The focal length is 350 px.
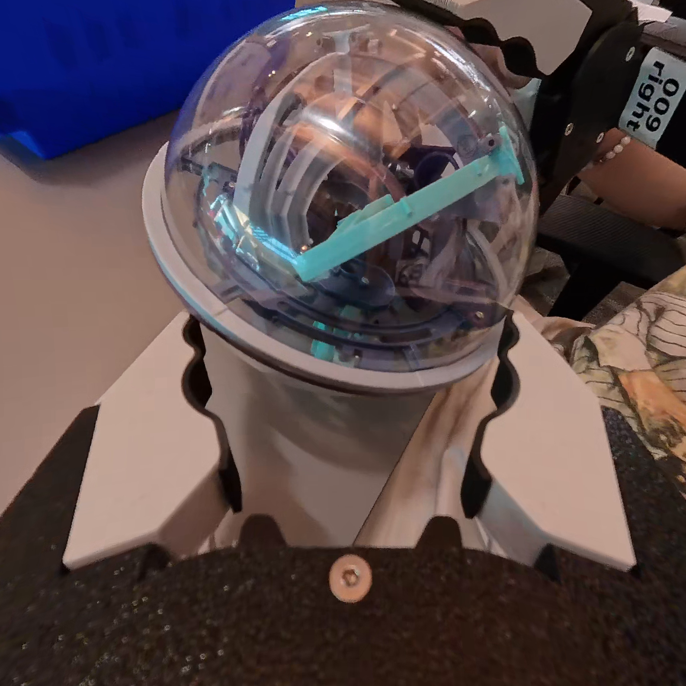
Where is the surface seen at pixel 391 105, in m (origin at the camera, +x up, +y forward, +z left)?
(0.073, 0.106, -0.015)

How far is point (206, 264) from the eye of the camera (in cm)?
10.9

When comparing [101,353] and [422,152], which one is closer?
[422,152]

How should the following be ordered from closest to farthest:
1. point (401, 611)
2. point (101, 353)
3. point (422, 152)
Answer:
point (401, 611)
point (422, 152)
point (101, 353)

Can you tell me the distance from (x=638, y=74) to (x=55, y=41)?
0.335 meters

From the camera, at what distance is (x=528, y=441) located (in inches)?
2.96

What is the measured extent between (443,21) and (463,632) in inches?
6.44

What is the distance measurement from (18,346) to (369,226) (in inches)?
8.10

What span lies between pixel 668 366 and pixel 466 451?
13.1cm

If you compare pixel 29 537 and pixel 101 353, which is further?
pixel 101 353

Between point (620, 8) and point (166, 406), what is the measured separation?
0.799 feet

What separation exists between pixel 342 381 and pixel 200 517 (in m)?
0.053

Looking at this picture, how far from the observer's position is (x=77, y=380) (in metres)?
0.187

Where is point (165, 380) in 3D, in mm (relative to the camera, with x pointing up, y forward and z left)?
(-10, 93, 47)

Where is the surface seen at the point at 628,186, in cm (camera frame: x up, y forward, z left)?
(14.3, 30.8, -26.1)

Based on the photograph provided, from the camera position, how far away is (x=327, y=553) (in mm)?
54

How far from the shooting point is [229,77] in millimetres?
114

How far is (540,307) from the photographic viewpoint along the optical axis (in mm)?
1258

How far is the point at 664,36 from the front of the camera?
16.6 cm

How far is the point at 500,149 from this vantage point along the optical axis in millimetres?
110

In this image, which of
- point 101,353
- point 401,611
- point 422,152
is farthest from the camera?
point 101,353

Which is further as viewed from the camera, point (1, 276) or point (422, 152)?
point (1, 276)

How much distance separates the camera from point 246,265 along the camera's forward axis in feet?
0.347
